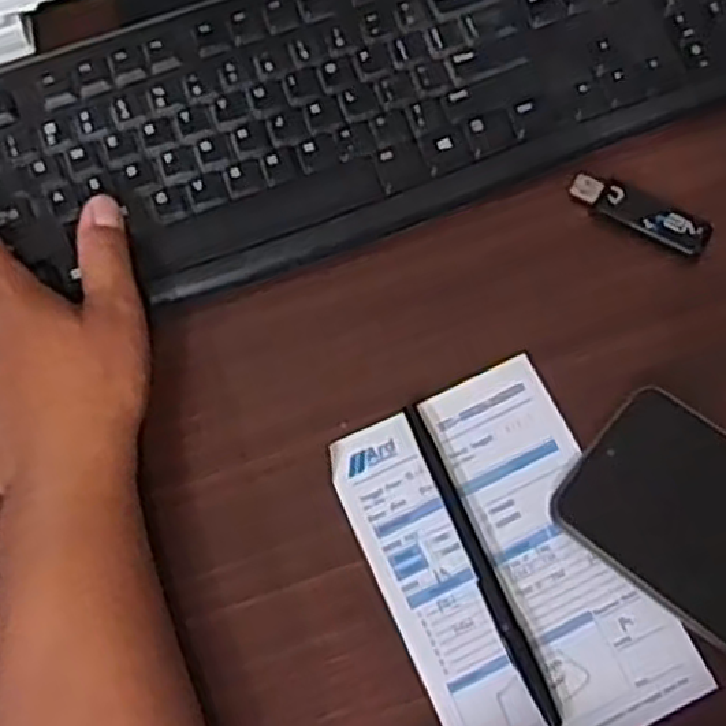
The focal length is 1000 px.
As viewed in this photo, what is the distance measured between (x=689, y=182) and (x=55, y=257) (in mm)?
310

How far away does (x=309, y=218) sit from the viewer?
487mm

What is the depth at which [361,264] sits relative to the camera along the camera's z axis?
0.48 m

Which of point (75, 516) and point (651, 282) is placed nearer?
point (75, 516)

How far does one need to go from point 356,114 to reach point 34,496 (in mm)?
235

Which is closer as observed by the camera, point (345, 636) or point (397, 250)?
point (345, 636)

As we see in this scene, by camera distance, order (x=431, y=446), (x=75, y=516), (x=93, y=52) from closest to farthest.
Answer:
(x=75, y=516) → (x=431, y=446) → (x=93, y=52)

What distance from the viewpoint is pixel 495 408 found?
1.498 ft

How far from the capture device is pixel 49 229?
49.2 centimetres

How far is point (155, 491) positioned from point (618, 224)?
25.2cm

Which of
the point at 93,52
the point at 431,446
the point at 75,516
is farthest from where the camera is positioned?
the point at 93,52

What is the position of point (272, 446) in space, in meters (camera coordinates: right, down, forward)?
(-0.040, 0.038, 0.459)

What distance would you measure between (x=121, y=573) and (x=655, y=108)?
1.084 feet

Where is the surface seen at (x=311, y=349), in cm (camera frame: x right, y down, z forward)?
(-2.4, -0.7, 47.1)

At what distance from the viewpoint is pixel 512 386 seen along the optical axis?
1.503 feet

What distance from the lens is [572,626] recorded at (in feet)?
1.37

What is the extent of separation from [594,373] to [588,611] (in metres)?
0.11

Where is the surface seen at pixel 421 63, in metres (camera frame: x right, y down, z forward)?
(0.030, -0.151, 0.501)

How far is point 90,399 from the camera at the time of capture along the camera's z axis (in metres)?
0.42

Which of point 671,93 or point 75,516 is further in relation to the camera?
point 671,93

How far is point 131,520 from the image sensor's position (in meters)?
0.42

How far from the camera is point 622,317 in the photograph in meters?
0.47

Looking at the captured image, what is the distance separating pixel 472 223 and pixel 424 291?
0.137 feet
